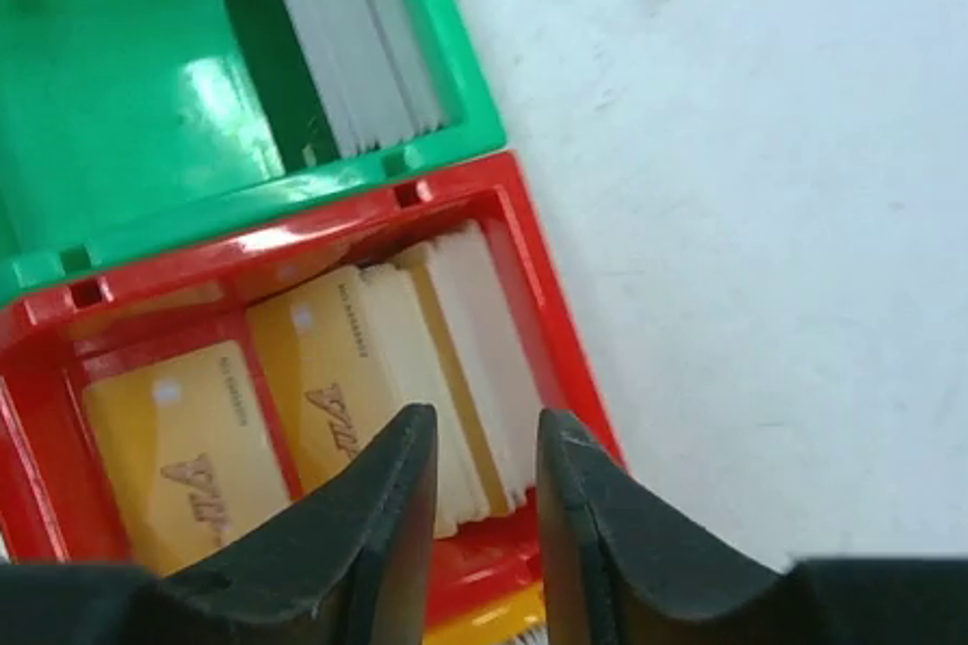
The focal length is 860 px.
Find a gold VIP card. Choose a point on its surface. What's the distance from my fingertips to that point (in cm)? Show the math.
Where the fingertips would meet: at (485, 427), depth: about 14.9 cm
Gold VIP card: at (176, 425), depth: about 29.5 cm
Ahead = object depth - fingertip depth = 29.5 - 14.9 = 14.6 cm
Right of the fingertips: about -11.0 cm
Down from the fingertips: about 1.8 cm
Total distance = sqrt(ahead^2 + right^2 + down^2) = sqrt(14.6^2 + (-11.0)^2 + 1.8^2) = 18.4 cm
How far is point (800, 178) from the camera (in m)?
0.361
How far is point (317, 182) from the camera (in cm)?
23.8
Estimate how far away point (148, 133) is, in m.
0.305
